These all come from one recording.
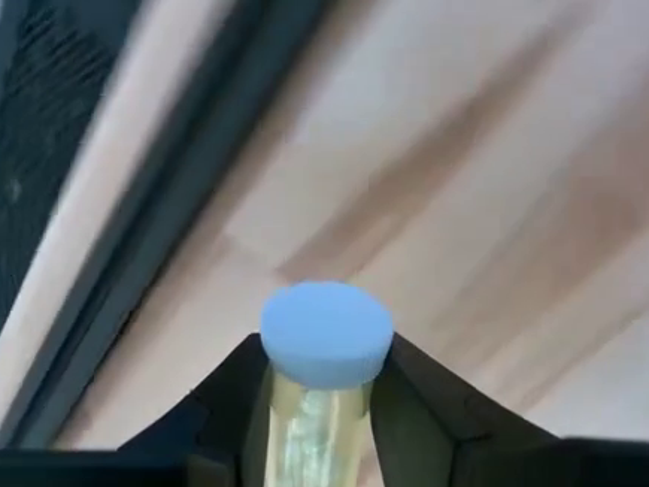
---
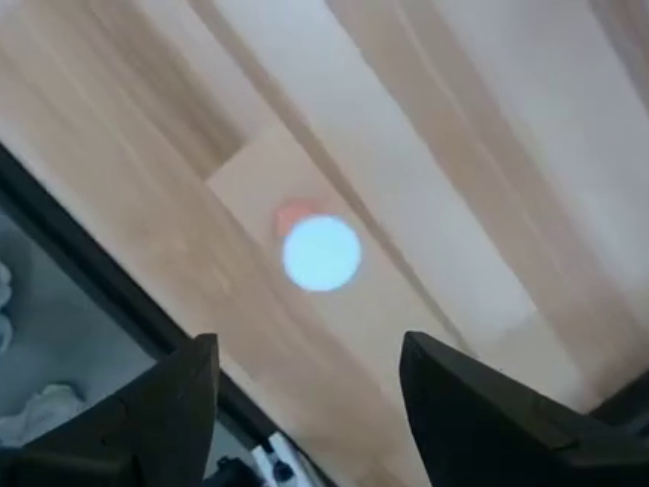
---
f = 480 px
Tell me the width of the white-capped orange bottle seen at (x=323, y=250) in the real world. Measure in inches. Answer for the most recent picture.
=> 1.1 in, roughly.
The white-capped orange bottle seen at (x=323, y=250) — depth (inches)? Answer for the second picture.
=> Somewhere near 6.4 in.
